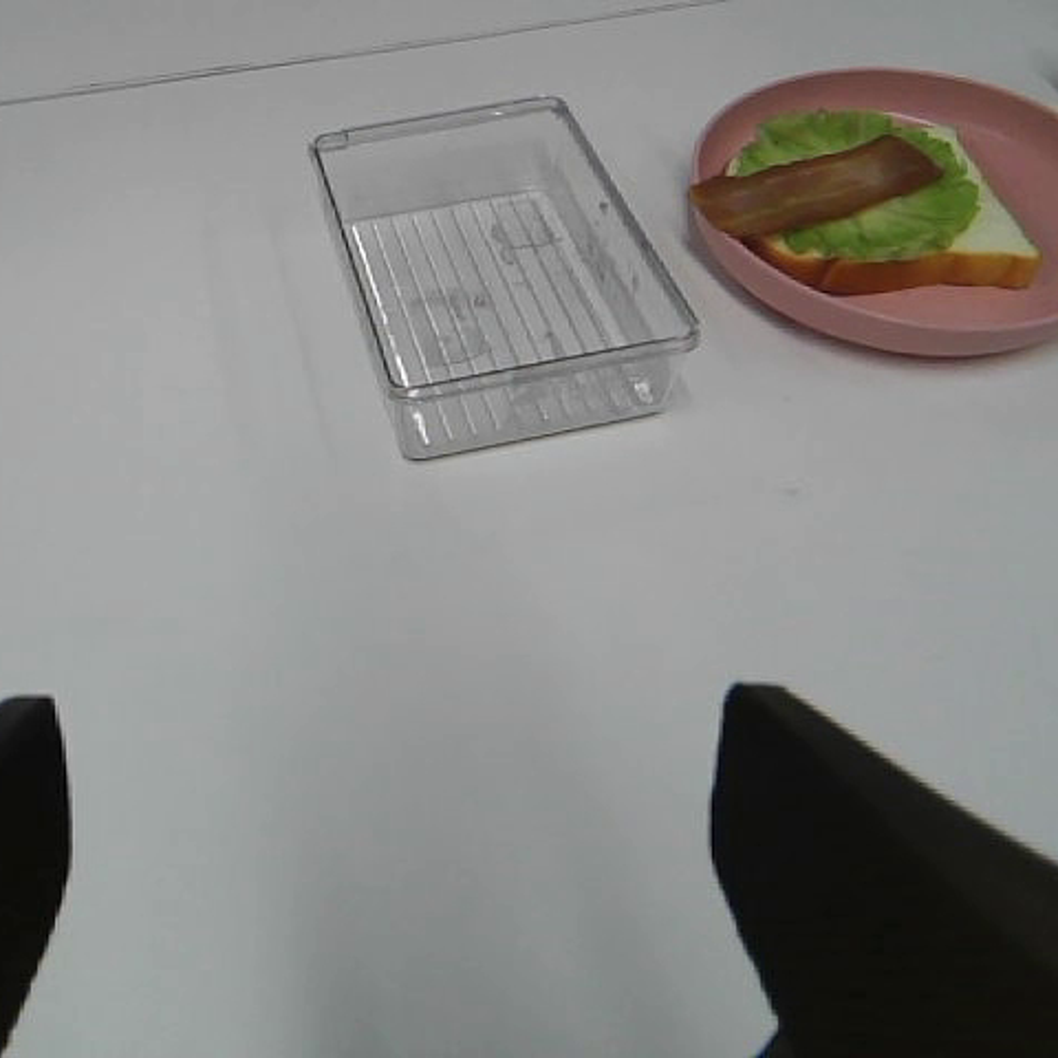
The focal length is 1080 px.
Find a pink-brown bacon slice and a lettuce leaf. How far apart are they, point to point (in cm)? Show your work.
Pink-brown bacon slice: pixel (774, 199), depth ≈ 52.7 cm
Lettuce leaf: pixel (911, 225), depth ≈ 51.9 cm
Offset across the image ≈ 6.3 cm
Depth offset = 52.7 − 51.9 = 0.8 cm
Straight-line distance = √(offset across the image² + depth offset²) = √(6.3² + 0.8²) = 6.4 cm
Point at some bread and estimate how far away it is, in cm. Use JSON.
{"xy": [990, 254], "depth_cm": 51.2}
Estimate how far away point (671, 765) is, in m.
0.377
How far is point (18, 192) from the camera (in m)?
0.607
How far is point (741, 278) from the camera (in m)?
0.522
